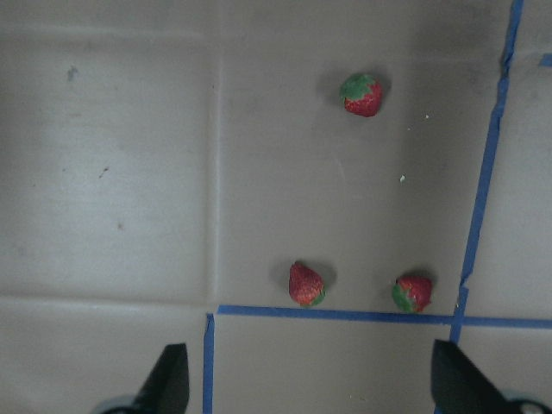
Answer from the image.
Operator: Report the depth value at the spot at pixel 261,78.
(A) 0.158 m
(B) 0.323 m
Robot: B
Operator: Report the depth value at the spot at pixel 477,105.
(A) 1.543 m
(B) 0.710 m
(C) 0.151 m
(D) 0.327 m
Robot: D
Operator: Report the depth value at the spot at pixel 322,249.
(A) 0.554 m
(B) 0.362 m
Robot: B
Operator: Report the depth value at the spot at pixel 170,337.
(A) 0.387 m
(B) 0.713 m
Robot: A
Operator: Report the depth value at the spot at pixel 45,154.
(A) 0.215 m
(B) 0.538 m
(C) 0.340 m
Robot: C
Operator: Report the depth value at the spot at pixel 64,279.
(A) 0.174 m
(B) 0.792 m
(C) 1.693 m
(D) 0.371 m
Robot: D
